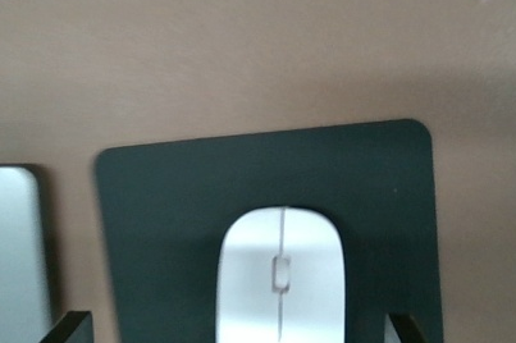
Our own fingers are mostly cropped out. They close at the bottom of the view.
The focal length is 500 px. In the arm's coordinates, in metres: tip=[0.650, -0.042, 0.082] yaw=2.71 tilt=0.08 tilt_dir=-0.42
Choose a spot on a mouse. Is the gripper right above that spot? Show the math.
Mouse: pixel (279, 318)
Spot straight below the gripper: (259, 274)
Gap right in the picture: about 0.009 m
Gap up in the picture: about -0.021 m
Picture right, in the arm's axes = (cos(yaw), sin(yaw)) = (cos(2.71), sin(2.71)) = (-0.908, 0.418)
Picture up, in the arm's axes = (-sin(yaw), cos(yaw)) = (-0.418, -0.908)
Move = gap right * picture right + gap up * picture up = 0.009 * (-0.908, 0.418) + (-0.021) * (-0.418, -0.908) = (0.001, 0.023) m
Goal = tip + move = (0.650, -0.042) + (0.001, 0.023) = (0.651, -0.019) m
Distance to move = sqrt(0.001^2 + 0.023^2) = 0.023 m
Lined up (within 0.02 m)? 0.023 >= 0.02, so no
